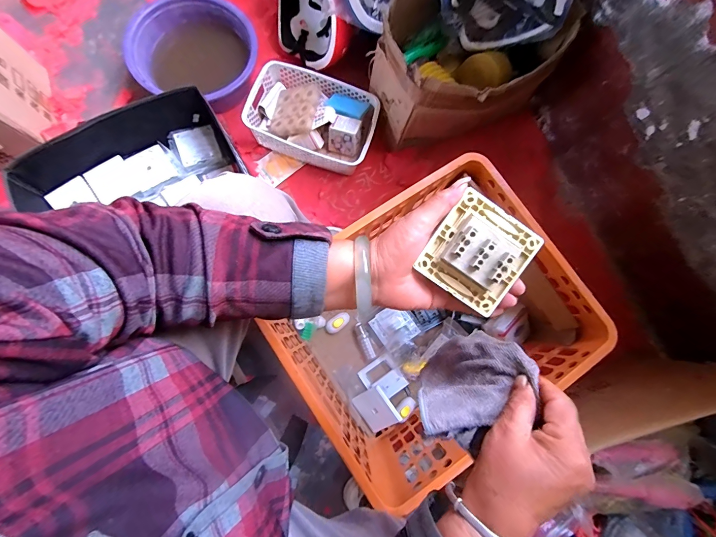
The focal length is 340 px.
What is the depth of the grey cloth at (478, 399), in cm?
33.1
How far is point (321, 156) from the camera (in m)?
0.784
